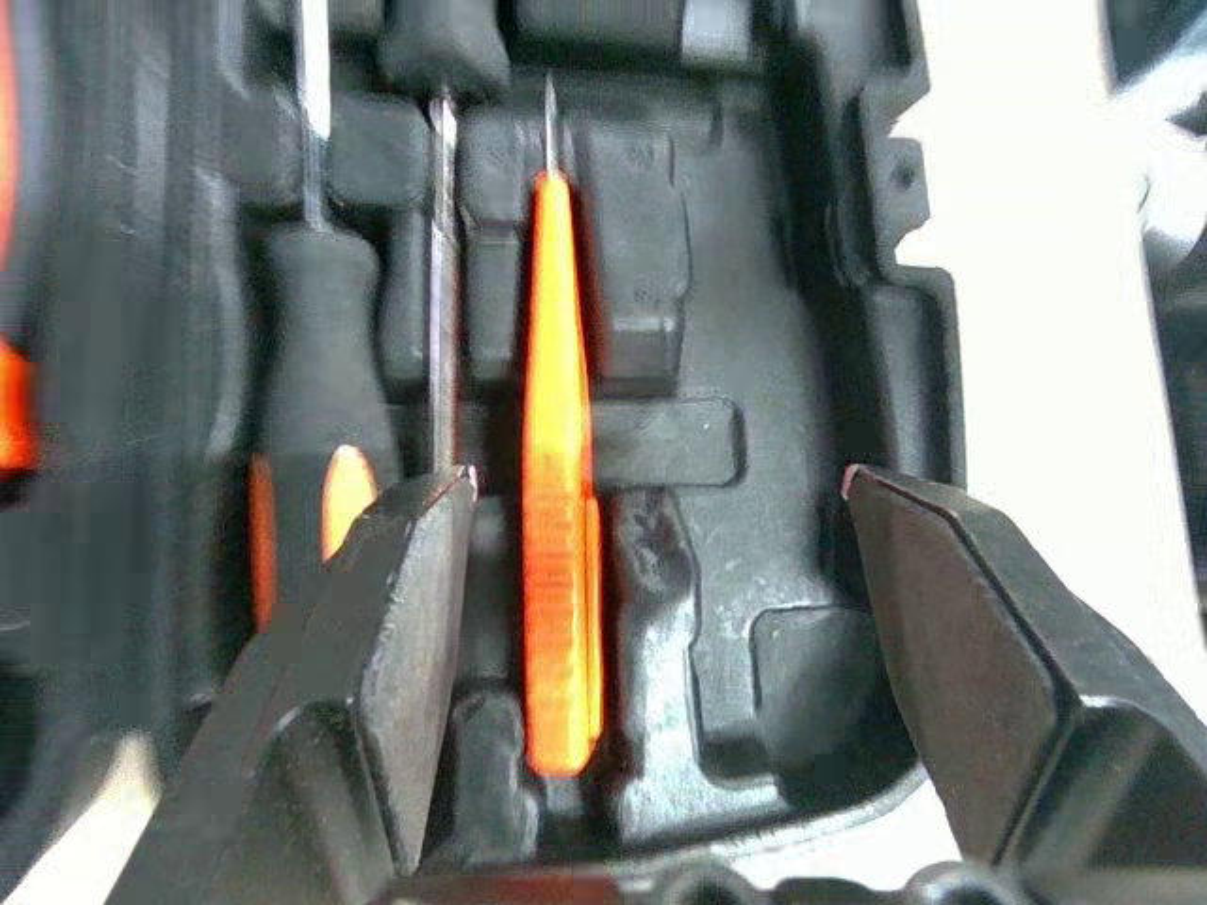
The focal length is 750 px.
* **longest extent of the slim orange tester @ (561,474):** 11 cm
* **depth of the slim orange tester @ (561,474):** 12 cm
